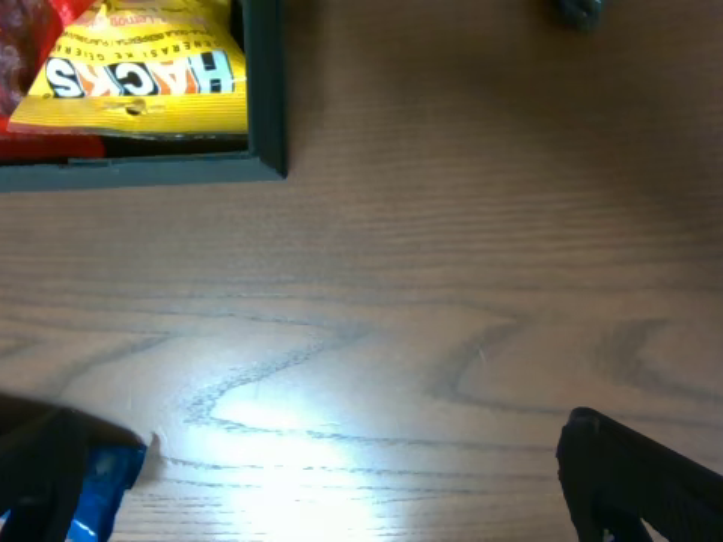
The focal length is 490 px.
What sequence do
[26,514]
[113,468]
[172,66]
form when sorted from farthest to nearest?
[113,468] > [172,66] > [26,514]

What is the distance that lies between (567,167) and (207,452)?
256 mm

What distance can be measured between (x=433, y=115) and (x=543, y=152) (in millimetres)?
62

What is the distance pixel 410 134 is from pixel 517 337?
0.126 meters

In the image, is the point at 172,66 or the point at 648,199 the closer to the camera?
the point at 172,66

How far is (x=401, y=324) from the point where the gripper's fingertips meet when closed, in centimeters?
18.3

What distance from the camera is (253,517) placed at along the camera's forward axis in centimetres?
28.1

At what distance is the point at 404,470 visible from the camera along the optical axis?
281mm

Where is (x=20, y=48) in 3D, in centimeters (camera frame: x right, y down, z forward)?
(-16.4, -10.7, 21.9)

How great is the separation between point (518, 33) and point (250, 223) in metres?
0.176

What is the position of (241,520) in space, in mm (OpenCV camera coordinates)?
(-71, 147, 282)

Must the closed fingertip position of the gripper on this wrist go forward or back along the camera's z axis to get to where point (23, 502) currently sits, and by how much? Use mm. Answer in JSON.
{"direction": "back", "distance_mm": 22}

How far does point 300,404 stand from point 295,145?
14.5 centimetres

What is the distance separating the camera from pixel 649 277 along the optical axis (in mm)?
276

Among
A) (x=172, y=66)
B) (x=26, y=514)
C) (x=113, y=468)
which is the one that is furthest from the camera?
(x=113, y=468)

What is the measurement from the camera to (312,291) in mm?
273

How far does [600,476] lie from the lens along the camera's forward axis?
0.087 meters

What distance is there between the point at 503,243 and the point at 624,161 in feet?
0.249

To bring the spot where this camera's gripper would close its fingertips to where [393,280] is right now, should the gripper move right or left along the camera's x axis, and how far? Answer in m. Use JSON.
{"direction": "right", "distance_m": 0.026}

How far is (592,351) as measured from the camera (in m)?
0.278

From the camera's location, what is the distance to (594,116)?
10.60 inches

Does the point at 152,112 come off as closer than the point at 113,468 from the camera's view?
Yes

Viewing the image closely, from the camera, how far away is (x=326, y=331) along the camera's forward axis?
0.274m

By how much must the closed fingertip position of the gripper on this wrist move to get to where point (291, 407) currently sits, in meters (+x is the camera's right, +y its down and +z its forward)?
(-0.032, 0.043, 0.183)

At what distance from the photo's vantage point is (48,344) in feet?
0.889

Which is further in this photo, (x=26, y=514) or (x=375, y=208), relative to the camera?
(x=375, y=208)

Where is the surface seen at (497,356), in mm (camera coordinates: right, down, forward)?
(75, 47, 277)
